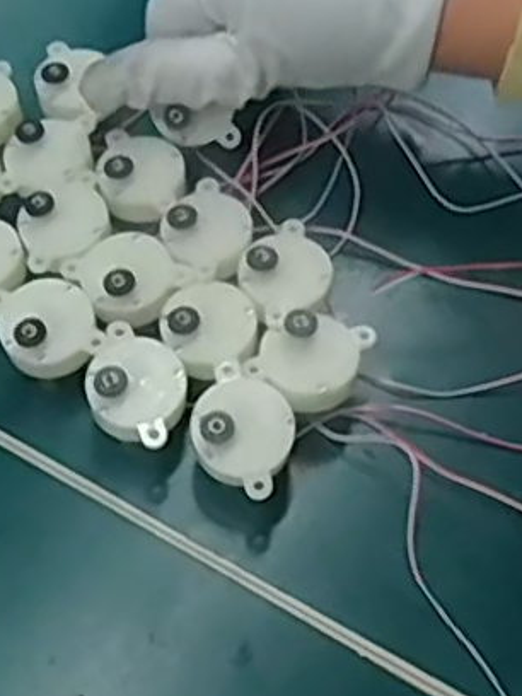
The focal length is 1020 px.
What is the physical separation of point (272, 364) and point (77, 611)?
0.098 meters

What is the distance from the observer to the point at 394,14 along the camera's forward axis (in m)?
0.346

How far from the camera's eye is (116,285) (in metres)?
0.335

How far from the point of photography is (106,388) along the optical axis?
0.317m

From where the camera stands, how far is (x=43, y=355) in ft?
1.078

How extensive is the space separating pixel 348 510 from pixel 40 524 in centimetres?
9.9

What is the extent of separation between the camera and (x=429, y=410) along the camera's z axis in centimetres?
34.9

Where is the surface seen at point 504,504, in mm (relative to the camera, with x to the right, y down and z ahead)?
(77, 50, 330)

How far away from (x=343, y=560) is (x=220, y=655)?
1.90 inches

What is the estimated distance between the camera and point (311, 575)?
31.9 cm

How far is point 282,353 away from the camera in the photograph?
1.083ft

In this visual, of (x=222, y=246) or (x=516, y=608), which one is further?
(x=222, y=246)

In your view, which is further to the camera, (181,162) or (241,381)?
(181,162)

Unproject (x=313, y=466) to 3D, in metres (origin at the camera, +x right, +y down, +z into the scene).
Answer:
(0.017, 0.039, 0.338)

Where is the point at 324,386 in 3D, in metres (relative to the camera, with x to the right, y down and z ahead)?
(0.020, 0.012, 0.322)

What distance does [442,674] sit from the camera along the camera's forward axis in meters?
0.306

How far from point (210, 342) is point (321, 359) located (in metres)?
0.037

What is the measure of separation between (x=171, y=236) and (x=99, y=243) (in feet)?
0.083

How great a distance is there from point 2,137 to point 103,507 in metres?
0.147

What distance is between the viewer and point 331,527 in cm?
32.7
